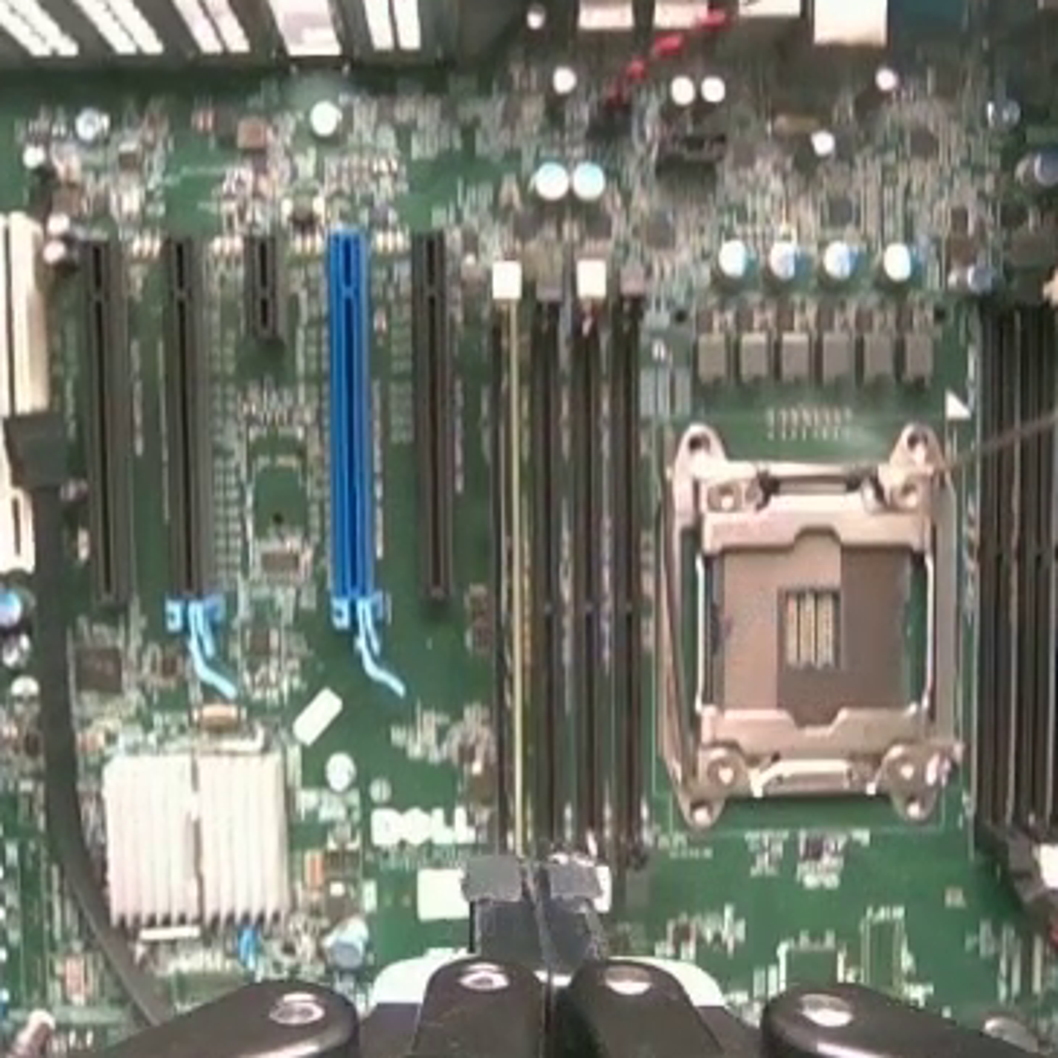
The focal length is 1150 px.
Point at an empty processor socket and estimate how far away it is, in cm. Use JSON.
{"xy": [804, 607], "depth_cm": 29.2}
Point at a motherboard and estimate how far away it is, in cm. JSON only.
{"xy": [294, 491], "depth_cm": 29.2}
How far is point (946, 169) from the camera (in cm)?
28.9
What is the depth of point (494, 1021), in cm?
9.9
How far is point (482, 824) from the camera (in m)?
0.30
